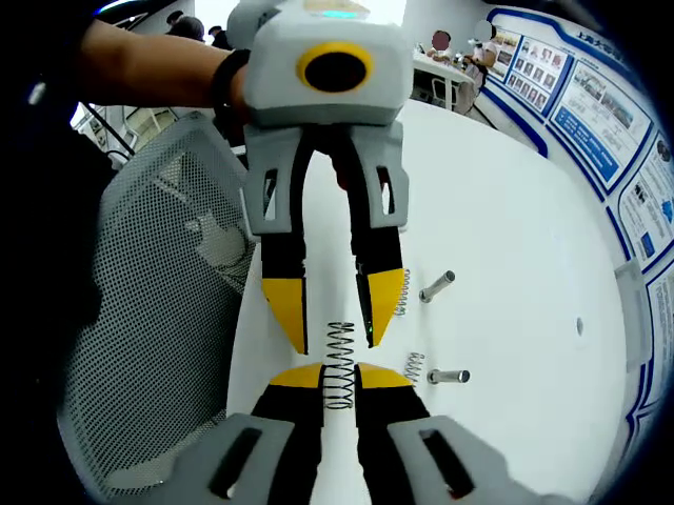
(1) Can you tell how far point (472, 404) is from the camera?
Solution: I'd say 17.9 cm.
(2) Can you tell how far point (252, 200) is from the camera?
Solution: I'd say 10.0 cm.
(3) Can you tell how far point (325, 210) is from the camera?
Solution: I'd say 28.5 cm.
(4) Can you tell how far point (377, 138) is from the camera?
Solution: I'd say 10.6 cm.
